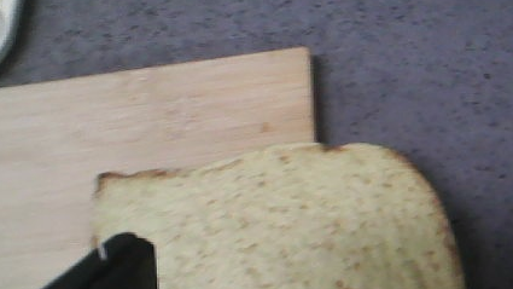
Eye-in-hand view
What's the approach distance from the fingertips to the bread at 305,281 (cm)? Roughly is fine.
10 cm
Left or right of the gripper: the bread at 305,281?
left
